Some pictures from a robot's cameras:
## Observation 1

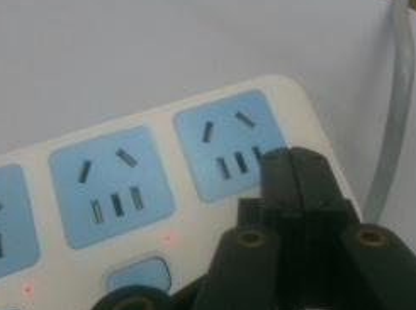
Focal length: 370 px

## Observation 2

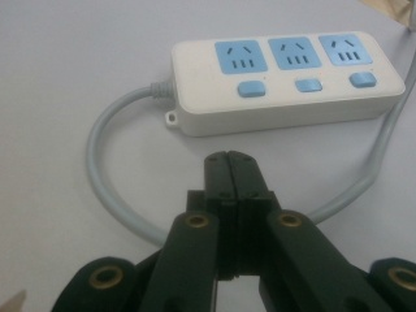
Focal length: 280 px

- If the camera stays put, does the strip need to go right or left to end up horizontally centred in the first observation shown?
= right
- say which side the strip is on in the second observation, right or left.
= right
